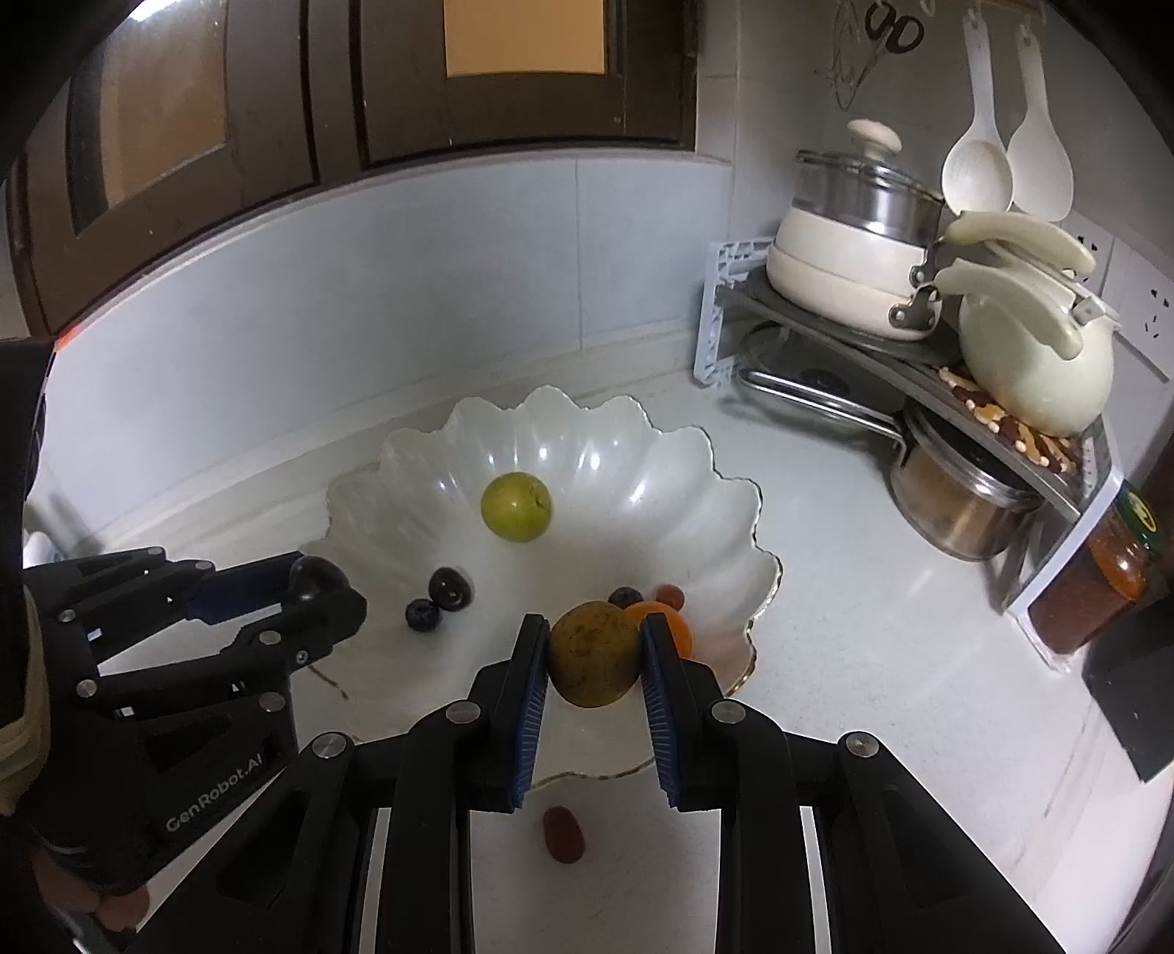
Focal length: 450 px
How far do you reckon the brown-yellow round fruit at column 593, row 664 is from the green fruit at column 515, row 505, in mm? Looks like 200 millimeters.
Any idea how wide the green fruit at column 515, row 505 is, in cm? About 4.8 centimeters across.
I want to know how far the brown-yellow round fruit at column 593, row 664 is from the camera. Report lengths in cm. I'd estimate 10.3 centimeters.
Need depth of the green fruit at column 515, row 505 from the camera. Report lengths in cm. I'd say 29.2 centimeters.
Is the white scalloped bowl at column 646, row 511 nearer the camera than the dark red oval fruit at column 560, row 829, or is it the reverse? The closer one is the dark red oval fruit.
